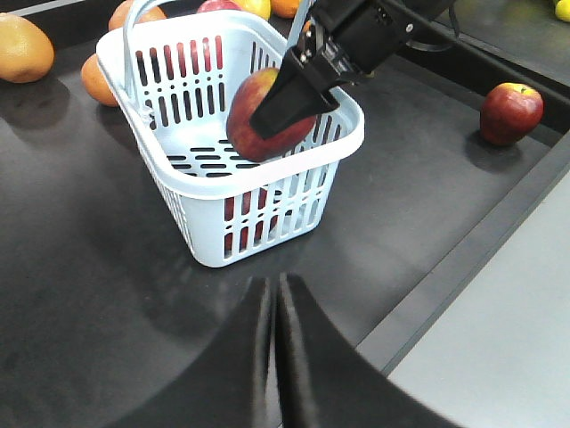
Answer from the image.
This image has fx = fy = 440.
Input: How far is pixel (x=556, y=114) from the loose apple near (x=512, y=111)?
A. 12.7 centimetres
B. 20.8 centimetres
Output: A.
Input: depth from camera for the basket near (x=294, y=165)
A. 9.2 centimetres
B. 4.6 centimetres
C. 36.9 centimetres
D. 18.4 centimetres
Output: C.
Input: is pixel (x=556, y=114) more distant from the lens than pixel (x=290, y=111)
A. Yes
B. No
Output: A.
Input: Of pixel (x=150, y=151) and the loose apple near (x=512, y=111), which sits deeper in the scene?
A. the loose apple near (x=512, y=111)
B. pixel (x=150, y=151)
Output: A.
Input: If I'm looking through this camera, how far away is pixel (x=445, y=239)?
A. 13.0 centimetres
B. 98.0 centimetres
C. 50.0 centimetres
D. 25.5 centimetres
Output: C.
